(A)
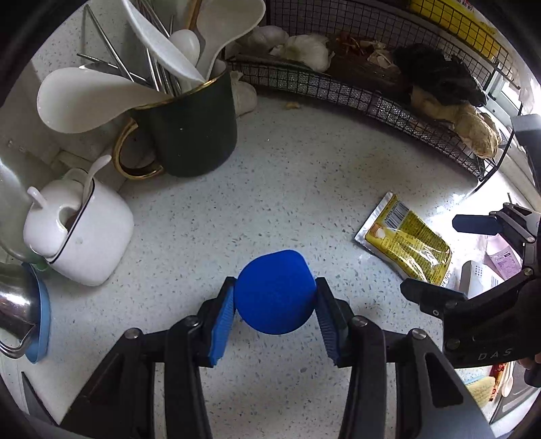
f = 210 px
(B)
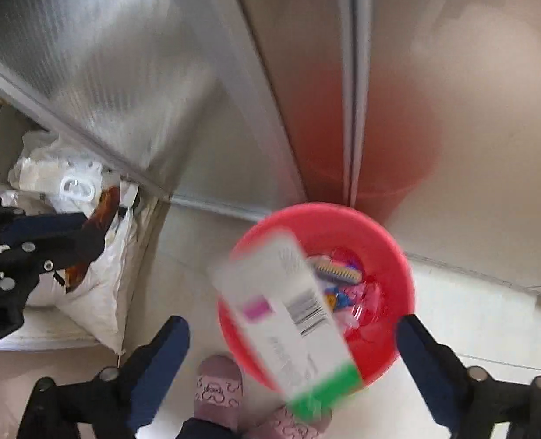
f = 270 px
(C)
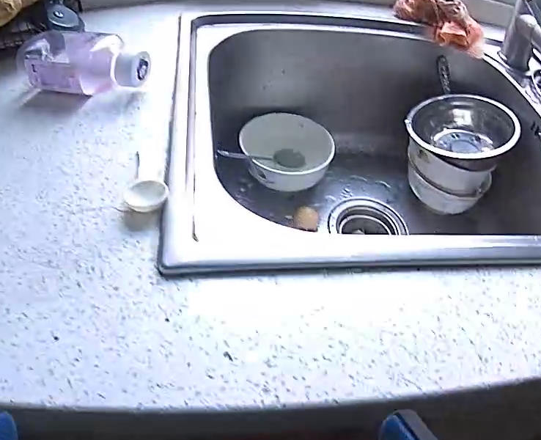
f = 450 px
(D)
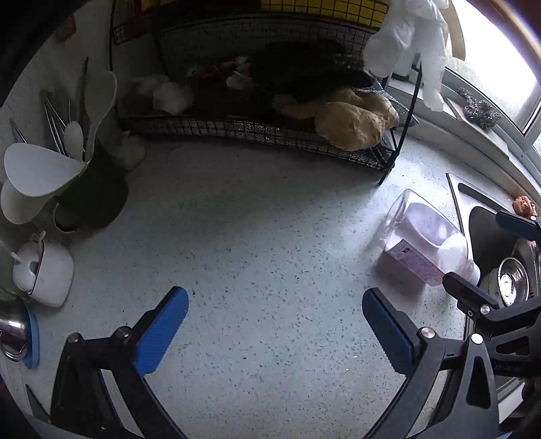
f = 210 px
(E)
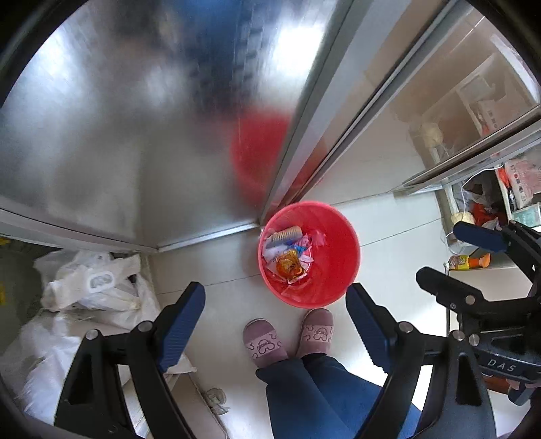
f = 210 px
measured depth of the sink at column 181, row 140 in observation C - 13.5 in
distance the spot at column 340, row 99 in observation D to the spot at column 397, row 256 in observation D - 6.5 in
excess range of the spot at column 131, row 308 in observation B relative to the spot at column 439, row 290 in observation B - 4.3 in
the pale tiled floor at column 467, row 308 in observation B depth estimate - 14.7 in
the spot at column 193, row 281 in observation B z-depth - 19.2 in
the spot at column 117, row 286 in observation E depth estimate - 14.0 in
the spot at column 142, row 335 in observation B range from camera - 19.0 in
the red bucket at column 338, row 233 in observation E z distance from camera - 17.4 in
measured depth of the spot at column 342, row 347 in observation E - 22.1 in
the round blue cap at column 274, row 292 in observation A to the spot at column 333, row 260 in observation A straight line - 2.7 in
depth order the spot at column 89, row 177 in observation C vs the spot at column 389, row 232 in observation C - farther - the spot at column 389, row 232 in observation C
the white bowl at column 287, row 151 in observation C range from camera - 23.8 in
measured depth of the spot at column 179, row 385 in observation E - 15.2 in
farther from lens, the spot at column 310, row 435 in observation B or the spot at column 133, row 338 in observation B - the spot at column 133, row 338 in observation B
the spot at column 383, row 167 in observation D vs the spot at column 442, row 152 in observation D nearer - the spot at column 383, row 167 in observation D
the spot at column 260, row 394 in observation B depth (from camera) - 16.3 in
